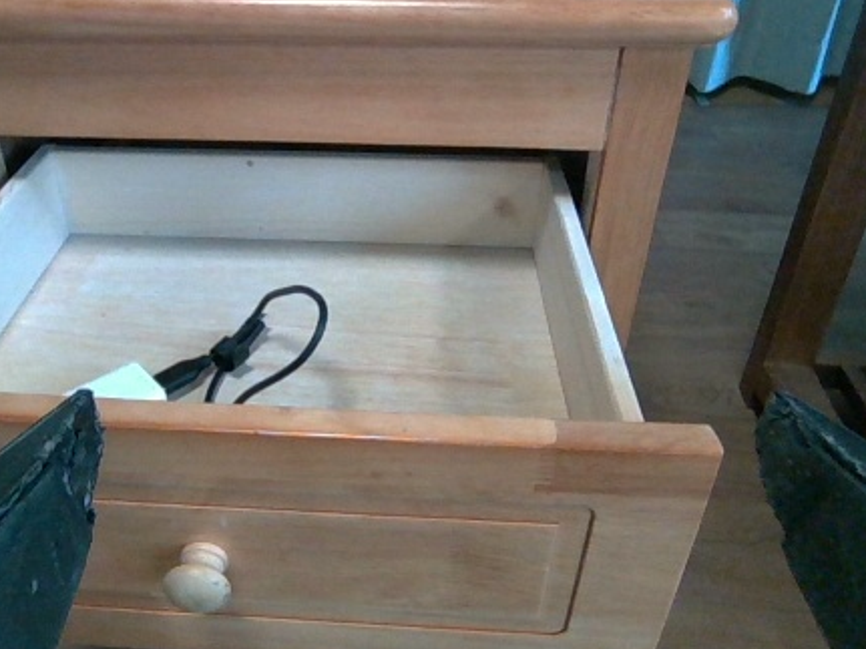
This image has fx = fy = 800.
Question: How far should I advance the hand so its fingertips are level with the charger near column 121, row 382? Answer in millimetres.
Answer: 243 millimetres

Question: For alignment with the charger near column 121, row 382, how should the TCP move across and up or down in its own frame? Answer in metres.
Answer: Left 0.127 metres, then down 0.206 metres

